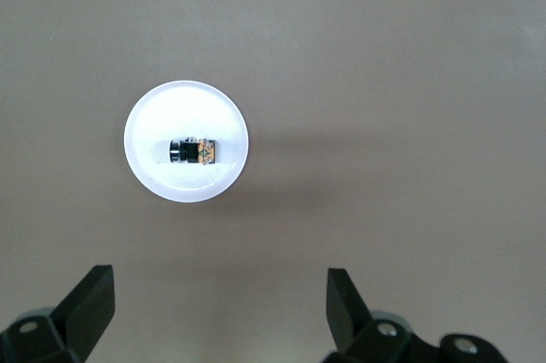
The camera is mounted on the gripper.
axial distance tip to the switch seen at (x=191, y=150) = 37.4 cm.
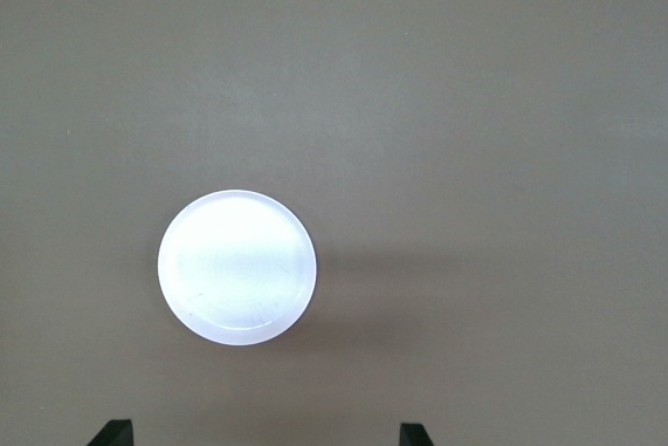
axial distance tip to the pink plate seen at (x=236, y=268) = 38.6 cm.
